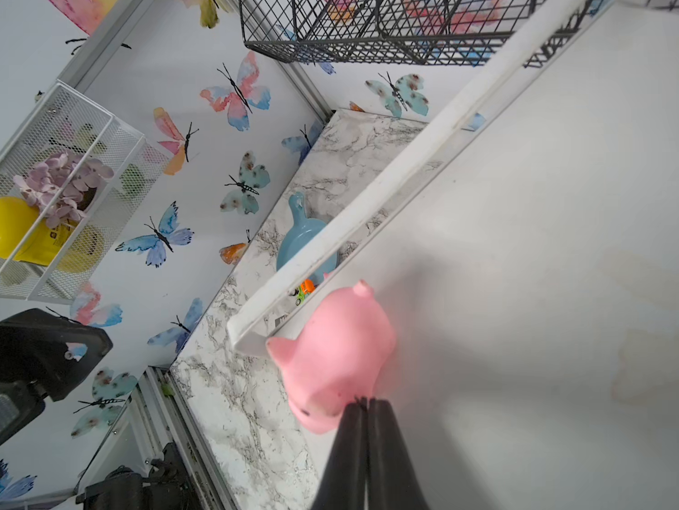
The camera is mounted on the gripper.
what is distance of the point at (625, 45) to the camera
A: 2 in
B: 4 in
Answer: B
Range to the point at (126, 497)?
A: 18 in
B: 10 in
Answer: A
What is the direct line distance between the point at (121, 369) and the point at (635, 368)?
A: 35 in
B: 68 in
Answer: A
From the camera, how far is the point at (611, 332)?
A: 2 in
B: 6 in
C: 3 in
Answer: C
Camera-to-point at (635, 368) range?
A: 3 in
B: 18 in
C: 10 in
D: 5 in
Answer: A
